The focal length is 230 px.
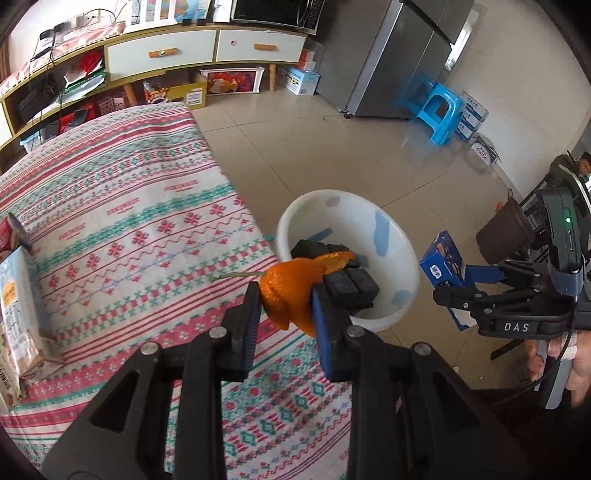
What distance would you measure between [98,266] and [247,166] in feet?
2.082

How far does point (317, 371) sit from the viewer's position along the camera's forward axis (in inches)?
6.29

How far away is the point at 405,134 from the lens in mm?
1287

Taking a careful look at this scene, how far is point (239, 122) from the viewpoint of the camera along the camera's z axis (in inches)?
34.52

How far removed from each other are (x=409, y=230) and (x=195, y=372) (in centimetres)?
85.5

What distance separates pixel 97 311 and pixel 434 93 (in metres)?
2.100

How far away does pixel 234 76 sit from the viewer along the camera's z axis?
3.080ft

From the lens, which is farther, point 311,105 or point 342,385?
point 311,105

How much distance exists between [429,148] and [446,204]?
59.3cm

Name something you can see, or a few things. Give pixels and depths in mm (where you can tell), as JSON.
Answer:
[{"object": "white basin", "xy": [403, 258], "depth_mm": 280}, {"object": "orange peel", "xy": [292, 291], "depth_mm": 108}, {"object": "bench", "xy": [122, 221], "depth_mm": 185}, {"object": "milk carton", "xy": [19, 302]}]

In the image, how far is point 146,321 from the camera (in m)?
0.146

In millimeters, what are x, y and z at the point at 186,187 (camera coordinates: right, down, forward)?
(-110, -51, 233)

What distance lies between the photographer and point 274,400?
0.450 feet

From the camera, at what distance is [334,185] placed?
780 millimetres

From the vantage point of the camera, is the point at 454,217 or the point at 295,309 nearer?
the point at 295,309

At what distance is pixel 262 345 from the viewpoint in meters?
0.164

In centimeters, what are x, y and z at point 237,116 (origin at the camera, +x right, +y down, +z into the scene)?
(-21.5, -52.2, 90.8)

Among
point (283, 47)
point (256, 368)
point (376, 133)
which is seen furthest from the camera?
point (376, 133)
